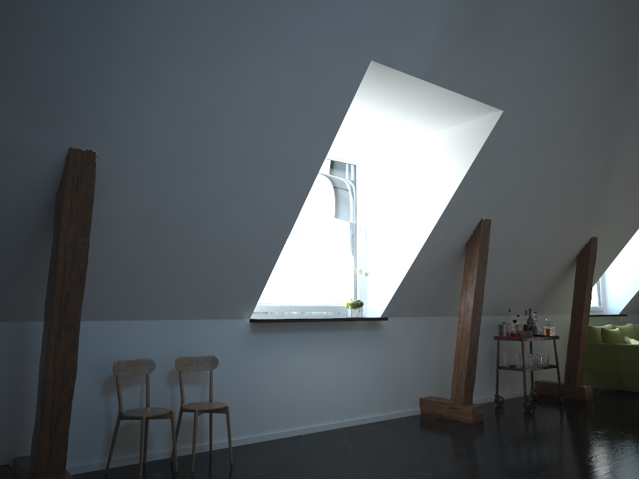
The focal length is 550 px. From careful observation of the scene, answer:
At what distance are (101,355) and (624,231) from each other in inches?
239

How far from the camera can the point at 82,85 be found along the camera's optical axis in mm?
2739

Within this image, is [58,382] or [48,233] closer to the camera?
[58,382]

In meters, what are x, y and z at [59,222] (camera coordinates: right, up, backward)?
(-1.36, 0.09, -2.91)

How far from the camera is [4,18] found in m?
2.42

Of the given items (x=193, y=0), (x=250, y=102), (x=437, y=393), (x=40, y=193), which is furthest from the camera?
(x=437, y=393)

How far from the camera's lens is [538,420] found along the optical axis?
515 centimetres

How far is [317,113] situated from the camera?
3521 mm

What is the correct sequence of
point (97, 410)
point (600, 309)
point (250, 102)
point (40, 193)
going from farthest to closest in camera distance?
1. point (600, 309)
2. point (97, 410)
3. point (250, 102)
4. point (40, 193)

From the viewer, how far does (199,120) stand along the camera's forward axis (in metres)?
3.15

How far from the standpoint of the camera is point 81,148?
115 inches

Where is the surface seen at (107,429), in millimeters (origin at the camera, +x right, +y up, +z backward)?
(-1391, -1244, -3622)

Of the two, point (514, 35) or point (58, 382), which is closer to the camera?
point (58, 382)

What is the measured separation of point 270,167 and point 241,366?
1631 mm

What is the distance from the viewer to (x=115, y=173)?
3095mm

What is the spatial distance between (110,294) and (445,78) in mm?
2688

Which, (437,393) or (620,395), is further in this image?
(620,395)

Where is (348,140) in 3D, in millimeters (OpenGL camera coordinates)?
(269, 923, -5130)

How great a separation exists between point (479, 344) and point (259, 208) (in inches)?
140

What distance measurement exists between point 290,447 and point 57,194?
2455mm

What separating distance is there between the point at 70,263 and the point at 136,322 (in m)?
0.99

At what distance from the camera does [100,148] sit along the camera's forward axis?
2971mm

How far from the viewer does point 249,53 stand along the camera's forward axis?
3.06 meters
